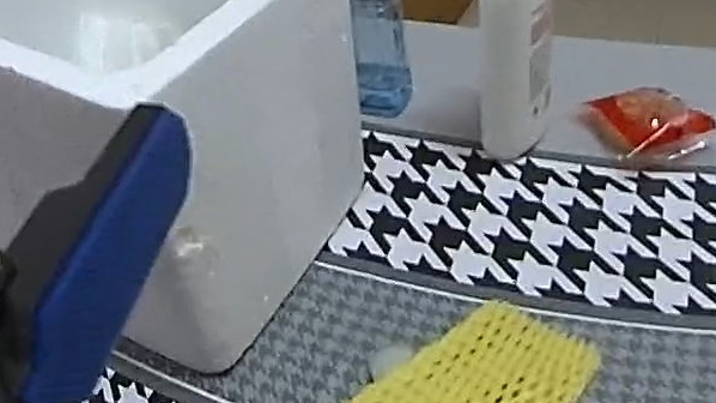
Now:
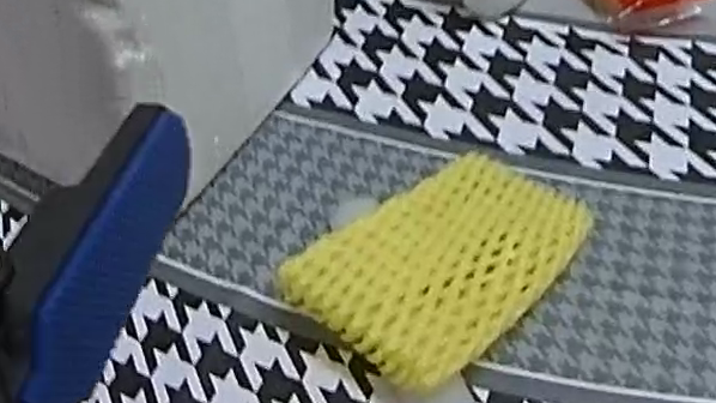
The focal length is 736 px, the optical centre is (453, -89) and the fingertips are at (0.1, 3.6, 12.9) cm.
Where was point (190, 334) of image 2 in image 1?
out of view
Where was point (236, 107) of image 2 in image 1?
[280, 261]
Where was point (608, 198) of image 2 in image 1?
[616, 334]
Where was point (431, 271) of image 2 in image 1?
out of view
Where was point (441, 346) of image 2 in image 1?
out of view
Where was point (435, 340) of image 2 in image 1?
out of view
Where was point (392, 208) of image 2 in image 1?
[424, 357]
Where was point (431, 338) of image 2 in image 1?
out of view
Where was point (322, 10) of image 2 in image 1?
[353, 164]
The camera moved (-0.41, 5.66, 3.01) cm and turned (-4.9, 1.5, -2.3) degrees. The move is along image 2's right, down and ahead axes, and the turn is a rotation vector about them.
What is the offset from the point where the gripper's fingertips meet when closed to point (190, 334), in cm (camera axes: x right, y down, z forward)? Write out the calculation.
Same point in image 1: out of view, so can't triangulate
Estimated depth ≈ 22.1 cm
Right of the camera ≈ -9.4 cm
Down from the camera ≈ 15.2 cm
Offset = (right, down, depth) − fingertips = (-9.4, 15.2, 22.1) − (0.1, 3.6, 12.9) = (-9.5, 11.6, 9.2) cm
If I closed now, would that point be between the fingertips? no
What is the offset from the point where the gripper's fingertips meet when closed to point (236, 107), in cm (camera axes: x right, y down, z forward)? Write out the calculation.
Same point in image 1: (280, 261)
Lens distortion: too large to triangulate
Estimated depth ≈ 30.7 cm
Right of the camera ≈ -9.6 cm
Down from the camera ≈ 8.6 cm
Offset = (right, down, depth) − fingertips = (-9.6, 8.6, 30.7) − (0.1, 3.6, 12.9) = (-9.7, 5.0, 17.8) cm
If I closed now, would that point be between the fingertips? no
